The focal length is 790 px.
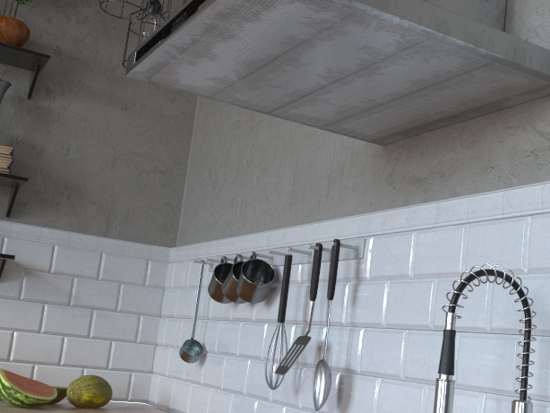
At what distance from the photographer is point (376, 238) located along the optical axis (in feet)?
6.66

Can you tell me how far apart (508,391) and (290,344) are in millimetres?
939

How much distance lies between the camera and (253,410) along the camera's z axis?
2.48 m

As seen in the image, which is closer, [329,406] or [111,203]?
[329,406]

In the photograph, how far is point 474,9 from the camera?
172 centimetres

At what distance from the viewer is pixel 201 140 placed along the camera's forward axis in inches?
139

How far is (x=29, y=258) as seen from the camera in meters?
3.25

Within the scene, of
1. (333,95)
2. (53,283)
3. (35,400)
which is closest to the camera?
(333,95)

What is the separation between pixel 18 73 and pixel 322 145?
1507 mm

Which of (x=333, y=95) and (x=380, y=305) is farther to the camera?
(x=380, y=305)

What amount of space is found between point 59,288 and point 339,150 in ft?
4.82

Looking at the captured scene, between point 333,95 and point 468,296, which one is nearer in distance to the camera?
point 468,296

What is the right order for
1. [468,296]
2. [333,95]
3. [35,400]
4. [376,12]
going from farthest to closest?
1. [35,400]
2. [333,95]
3. [468,296]
4. [376,12]

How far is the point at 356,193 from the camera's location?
225 cm

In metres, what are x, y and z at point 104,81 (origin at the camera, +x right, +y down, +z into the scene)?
(-0.73, -0.54, 3.50)

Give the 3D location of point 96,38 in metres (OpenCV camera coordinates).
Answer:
(-0.76, -0.72, 3.51)

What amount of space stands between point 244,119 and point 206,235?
1.65 feet

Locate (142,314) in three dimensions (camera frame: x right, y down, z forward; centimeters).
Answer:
(-56, 46, 343)

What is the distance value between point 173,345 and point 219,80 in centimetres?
170

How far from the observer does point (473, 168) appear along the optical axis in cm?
179

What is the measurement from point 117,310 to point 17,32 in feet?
3.84

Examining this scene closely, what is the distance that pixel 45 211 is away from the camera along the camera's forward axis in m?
3.34

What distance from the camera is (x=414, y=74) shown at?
62.8 inches
